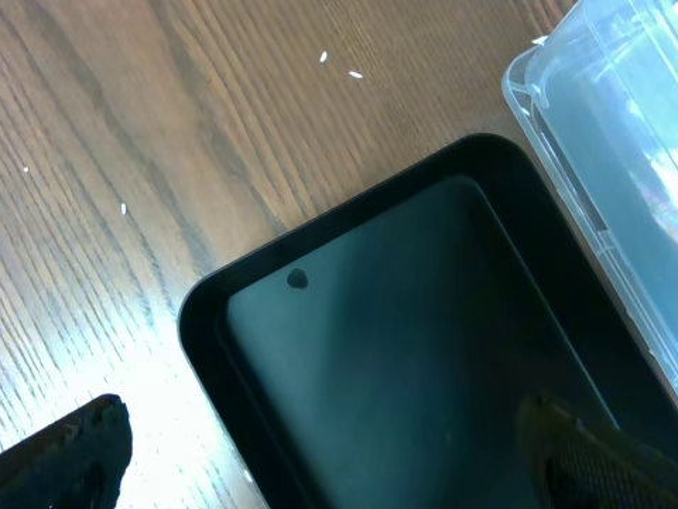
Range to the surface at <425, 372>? Maybe 0.254 meters.
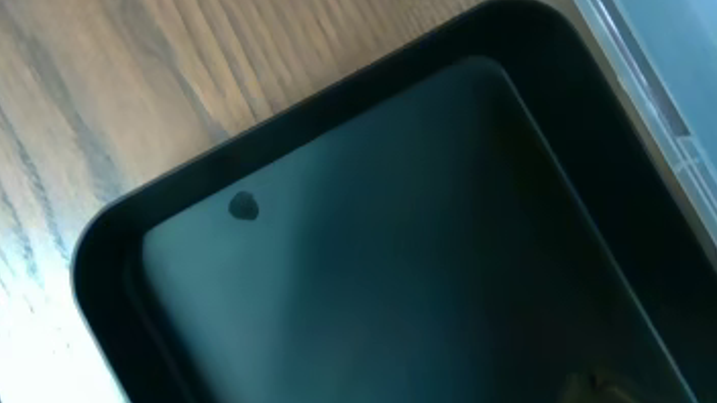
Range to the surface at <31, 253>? Maybe 0.237 meters.
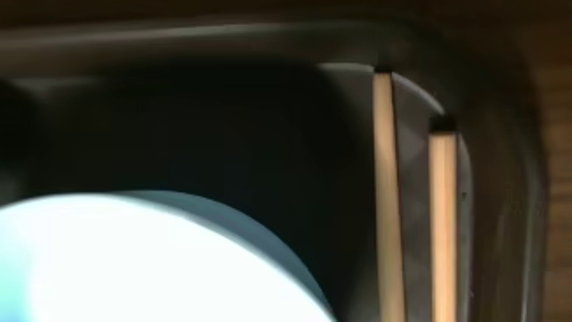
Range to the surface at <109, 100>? Maybe 0.160 meters.
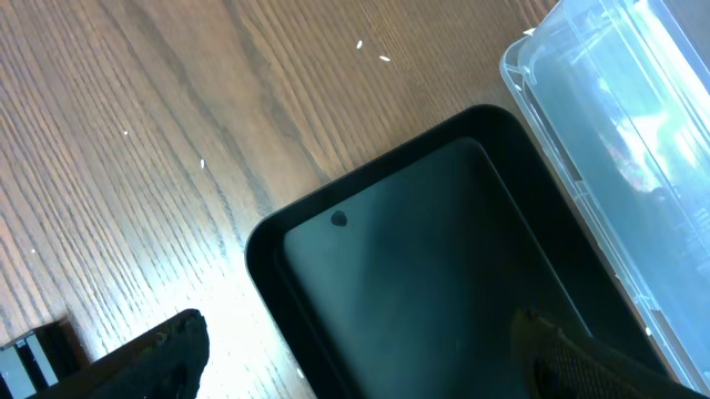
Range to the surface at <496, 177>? Maybe 0.261 meters.
